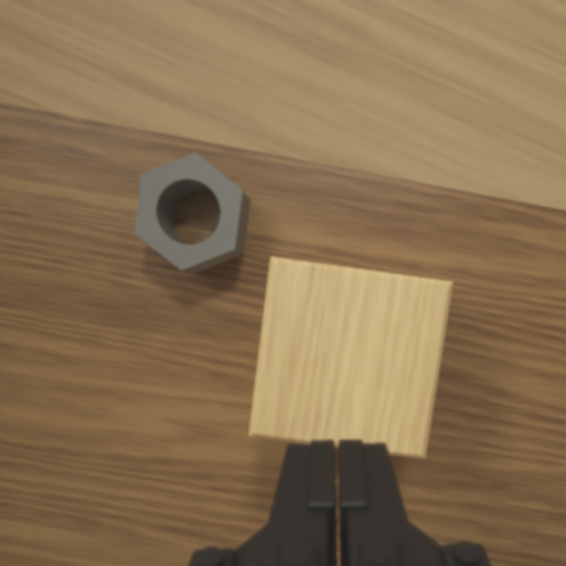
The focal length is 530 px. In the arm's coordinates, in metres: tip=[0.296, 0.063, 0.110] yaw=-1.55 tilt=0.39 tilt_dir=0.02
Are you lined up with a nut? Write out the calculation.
Nut: at (164, 202)
Spot straight below the gripper: (336, 434)
Gap right in the picture ≈ -0.065 m
Gap up in the picture ≈ 0.082 m
Picture right, in the arm's axes = (cos(yaw), sin(yaw)) = (cos(-1.55), sin(-1.55)) = (0.021, -1.000)
Picture up, in the arm's axes = (-sin(yaw), cos(yaw)) = (1.000, 0.021)
Move = gap right × picture right + gap up × picture up = -0.065 × (0.021, -1.000) + 0.082 × (1.000, 0.021) = (0.081, 0.067) m
New position = tip + move = (0.296, 0.063) + (0.081, 0.067) = (0.377, 0.130) m
Length of the move = √(0.081² + 0.067²) = 0.105 m
Lined up (within 0.02 m)? 0.105 ≥ 0.02, so no
